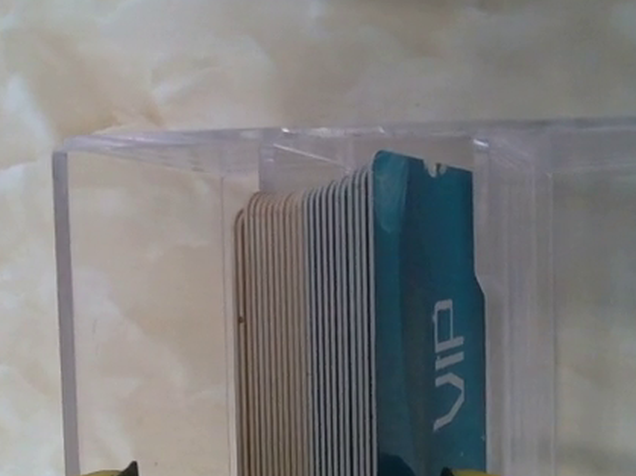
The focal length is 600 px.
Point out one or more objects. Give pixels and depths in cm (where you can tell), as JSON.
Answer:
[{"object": "credit cards", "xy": [313, 405], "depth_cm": 8.3}, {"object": "clear stand", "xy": [146, 299]}]

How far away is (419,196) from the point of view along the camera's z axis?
0.300ft

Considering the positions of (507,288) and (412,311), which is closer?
(412,311)

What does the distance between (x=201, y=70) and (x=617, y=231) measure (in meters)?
0.11

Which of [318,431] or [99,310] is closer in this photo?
[318,431]

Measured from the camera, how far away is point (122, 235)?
0.16 meters

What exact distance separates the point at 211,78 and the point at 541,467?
126 mm

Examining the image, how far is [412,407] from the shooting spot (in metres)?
0.09

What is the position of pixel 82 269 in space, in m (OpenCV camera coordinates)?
(-0.066, 0.009, 0.163)

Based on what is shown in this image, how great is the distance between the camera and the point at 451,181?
101 mm

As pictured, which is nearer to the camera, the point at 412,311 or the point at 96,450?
the point at 412,311

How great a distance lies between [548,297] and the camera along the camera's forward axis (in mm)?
141

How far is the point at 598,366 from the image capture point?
139 mm

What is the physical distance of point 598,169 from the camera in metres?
0.14

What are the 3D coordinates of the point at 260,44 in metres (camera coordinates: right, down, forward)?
(-0.015, -0.049, 0.154)

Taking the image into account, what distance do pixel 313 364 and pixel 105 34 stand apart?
0.402 feet

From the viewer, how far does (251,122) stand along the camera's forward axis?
15.5 centimetres
